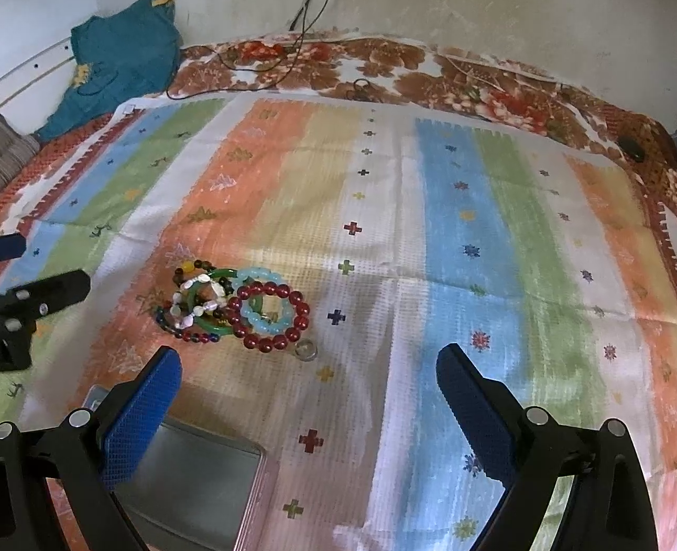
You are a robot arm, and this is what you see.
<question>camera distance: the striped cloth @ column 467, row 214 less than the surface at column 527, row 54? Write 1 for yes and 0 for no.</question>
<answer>1</answer>
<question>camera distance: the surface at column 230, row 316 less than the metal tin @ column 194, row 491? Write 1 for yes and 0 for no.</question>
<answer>0</answer>
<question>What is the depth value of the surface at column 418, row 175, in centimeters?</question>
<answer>43.8 centimeters</answer>
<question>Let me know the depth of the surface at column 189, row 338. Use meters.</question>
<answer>0.281 meters</answer>
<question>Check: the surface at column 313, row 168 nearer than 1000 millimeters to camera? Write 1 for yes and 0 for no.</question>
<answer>1</answer>
